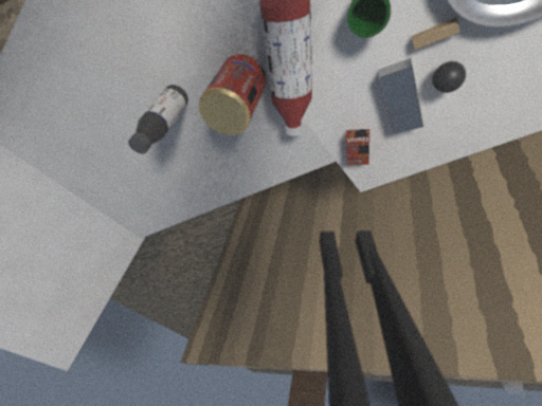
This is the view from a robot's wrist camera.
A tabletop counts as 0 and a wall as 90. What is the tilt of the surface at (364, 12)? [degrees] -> 0
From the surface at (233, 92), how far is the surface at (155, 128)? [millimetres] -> 150
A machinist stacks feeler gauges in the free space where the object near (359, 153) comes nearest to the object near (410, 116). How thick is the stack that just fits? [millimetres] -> 37
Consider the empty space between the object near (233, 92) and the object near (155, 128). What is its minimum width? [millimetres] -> 80
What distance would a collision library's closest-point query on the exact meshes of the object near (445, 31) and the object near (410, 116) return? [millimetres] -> 15
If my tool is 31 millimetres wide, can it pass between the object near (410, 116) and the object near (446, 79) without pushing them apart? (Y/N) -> N.
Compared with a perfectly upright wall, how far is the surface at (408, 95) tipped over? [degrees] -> 90
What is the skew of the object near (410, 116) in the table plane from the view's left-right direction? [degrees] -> 62
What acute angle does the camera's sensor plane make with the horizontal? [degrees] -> 51
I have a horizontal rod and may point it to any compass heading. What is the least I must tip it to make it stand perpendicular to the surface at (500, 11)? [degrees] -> 54
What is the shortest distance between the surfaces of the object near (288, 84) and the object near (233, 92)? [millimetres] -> 13
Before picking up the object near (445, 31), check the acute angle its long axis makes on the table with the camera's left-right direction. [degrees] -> 30
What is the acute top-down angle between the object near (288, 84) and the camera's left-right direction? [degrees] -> 83
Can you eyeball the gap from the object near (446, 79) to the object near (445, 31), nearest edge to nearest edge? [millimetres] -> 30
